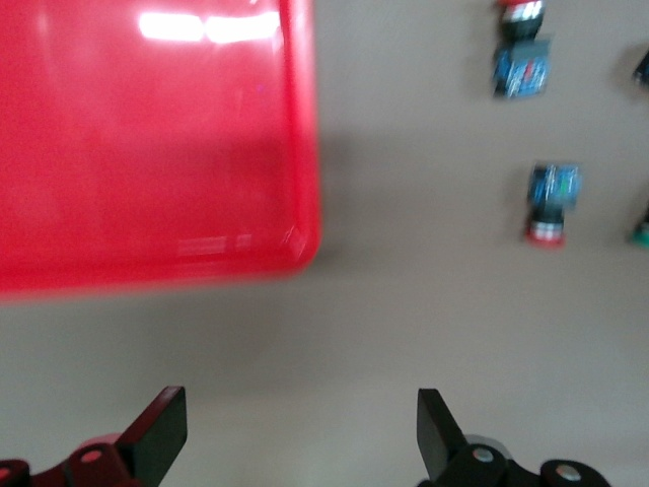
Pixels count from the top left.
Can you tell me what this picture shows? It shows a glossy red tray on a pale grey surface, some small blurry colourful objects off to the right, and two black gripper fingers at the bottom edge.
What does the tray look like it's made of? It looks like it's made of shiny plastic.
Figure out whether the spot at pixel (82, 152) or the spot at pixel (274, 327) is nearer the camera. Tell me briefly. Should be the spot at pixel (82, 152).
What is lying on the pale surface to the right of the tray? A few small objects with blue, black, red and green parts are lying to the right of the tray.
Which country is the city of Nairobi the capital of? Nairobi is the capital of Kenya.
How far does the camera sit from the spot at pixel (364, 430)? Tell me briefly. It's about 485 mm away.
depth from camera for the red tray at (151, 142)
Tell me briefly. Somewhere near 328 mm.
